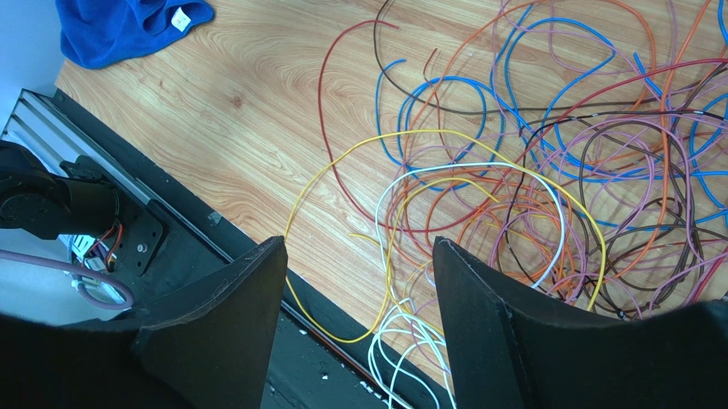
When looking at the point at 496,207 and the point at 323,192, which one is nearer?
the point at 496,207

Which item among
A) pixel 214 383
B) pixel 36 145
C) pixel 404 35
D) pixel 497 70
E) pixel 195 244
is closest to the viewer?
pixel 214 383

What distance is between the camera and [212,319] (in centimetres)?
7.7

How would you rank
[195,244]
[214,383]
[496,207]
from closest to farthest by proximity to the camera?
1. [214,383]
2. [496,207]
3. [195,244]

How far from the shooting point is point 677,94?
0.254 metres

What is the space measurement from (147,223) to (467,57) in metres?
0.389

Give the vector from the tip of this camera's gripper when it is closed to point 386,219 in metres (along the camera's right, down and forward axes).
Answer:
(0.024, -0.003, 0.172)

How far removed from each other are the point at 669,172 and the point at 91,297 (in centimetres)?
58.9

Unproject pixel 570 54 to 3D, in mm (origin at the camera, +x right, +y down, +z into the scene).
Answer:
(164, -116, 283)

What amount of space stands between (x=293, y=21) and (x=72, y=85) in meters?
0.382

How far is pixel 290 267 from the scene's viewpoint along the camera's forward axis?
35.9cm

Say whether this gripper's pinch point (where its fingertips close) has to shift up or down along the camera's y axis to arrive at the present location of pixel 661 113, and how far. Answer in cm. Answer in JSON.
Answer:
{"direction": "up", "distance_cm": 7.0}

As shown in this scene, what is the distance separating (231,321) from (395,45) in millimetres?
315

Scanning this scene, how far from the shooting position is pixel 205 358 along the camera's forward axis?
2.91 inches

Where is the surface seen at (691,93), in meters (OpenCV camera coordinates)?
(0.229, -0.076, 0.250)

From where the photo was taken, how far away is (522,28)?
29.8 centimetres

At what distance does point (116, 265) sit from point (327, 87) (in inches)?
13.25

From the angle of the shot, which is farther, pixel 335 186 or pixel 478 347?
pixel 335 186

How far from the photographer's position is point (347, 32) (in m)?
0.364

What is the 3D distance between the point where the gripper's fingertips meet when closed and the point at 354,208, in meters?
0.191

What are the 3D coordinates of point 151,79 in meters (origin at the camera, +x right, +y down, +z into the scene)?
(-0.269, -0.160, 0.470)

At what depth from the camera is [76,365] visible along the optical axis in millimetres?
45

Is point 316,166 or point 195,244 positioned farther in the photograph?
point 195,244

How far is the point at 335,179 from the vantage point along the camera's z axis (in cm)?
35.1

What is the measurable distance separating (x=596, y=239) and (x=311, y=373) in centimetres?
25.9

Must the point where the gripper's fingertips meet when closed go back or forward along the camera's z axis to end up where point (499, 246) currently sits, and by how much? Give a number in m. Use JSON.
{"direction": "forward", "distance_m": 0.136}

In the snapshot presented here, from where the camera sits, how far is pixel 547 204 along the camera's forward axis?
274 mm
